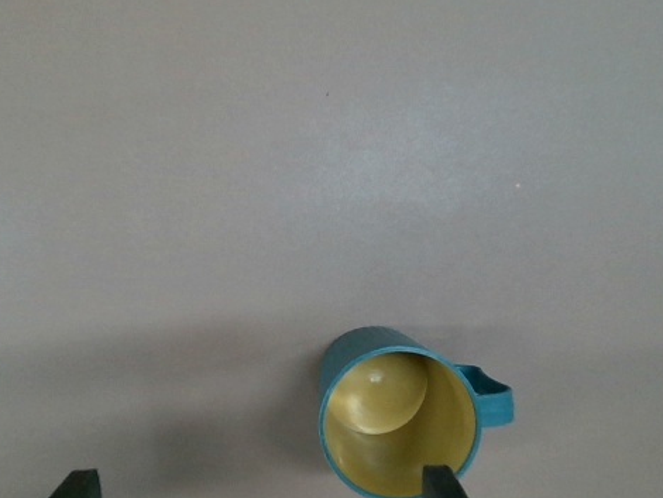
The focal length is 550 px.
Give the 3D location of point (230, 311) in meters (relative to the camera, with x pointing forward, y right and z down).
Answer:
(0.359, -0.067, 0.041)

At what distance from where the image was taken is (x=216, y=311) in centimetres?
35.8

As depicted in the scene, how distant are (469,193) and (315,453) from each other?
0.201m

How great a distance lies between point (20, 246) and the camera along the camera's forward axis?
35.1 centimetres

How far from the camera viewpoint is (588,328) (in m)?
0.371

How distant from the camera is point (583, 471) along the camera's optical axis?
0.372 meters

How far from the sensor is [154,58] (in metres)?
0.354

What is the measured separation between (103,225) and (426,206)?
0.213 meters

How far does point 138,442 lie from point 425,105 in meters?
0.295

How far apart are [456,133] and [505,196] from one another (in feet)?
0.173

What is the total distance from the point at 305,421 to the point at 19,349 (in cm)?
20.0

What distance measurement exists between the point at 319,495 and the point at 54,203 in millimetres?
266

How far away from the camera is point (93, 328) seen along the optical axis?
0.355m

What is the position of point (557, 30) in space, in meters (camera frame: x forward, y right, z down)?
(0.367, 0.145, -0.141)

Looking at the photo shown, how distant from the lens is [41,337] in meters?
0.353

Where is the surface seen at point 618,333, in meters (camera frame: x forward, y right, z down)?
(0.372, 0.191, 0.057)

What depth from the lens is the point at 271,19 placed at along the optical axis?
1.174 feet

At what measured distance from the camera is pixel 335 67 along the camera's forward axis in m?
0.360
